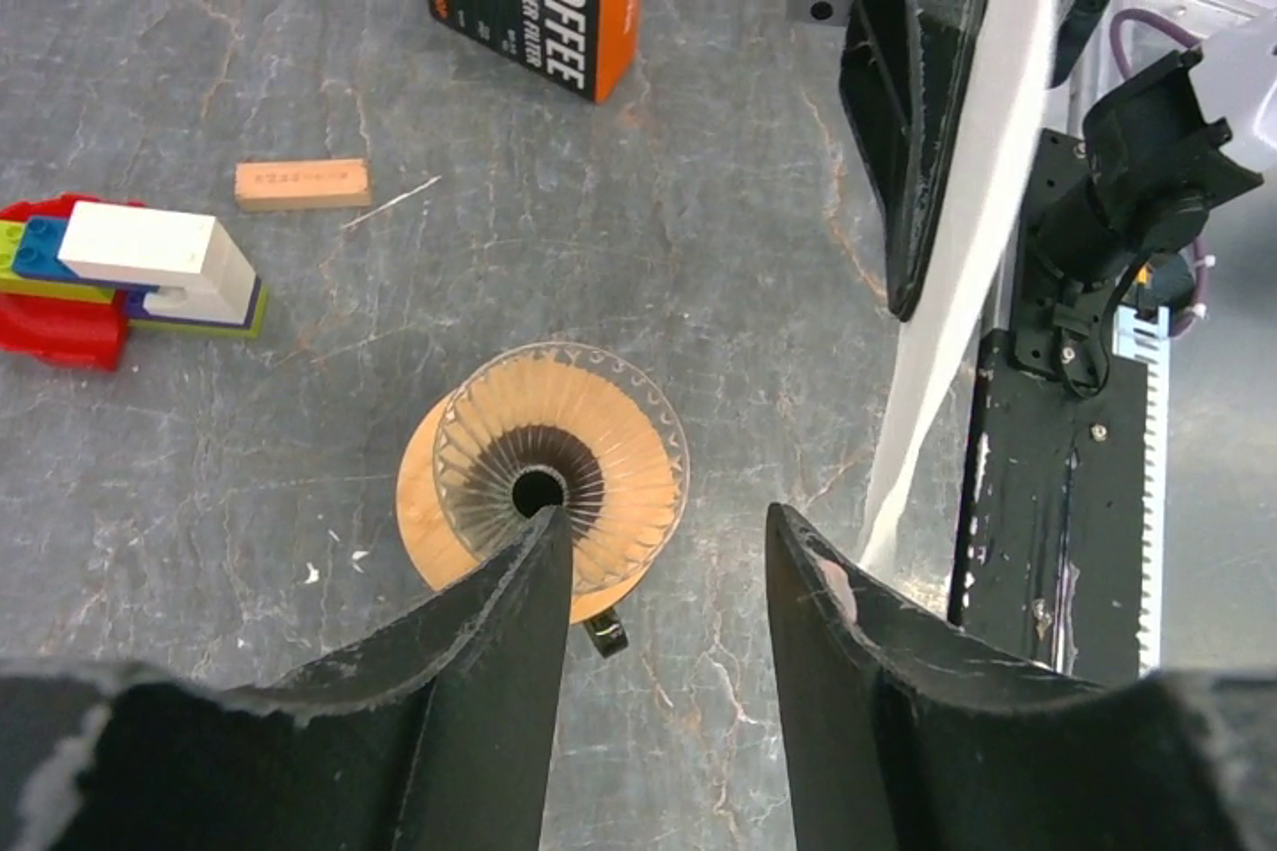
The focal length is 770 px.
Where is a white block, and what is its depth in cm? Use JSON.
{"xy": [164, 249], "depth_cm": 36.6}
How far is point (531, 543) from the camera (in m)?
0.121
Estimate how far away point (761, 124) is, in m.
0.539
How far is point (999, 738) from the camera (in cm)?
4.4
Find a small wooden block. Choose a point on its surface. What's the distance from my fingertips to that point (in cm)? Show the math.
Where the fingertips would meet: at (665, 524), depth ≈ 14.9 cm
Small wooden block: at (316, 185), depth ≈ 45.7 cm
Forward = object depth − fingertip depth = 45.7 − 14.9 = 30.8 cm
Right of the fingertips ≈ -21.3 cm
Down from the fingertips ≈ -16.4 cm
Straight-line distance = √(forward² + right² + down²) = √(30.8² + (-21.3)² + (-16.4)²) = 40.9 cm
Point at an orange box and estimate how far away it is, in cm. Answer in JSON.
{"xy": [545, 45], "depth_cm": 49.1}
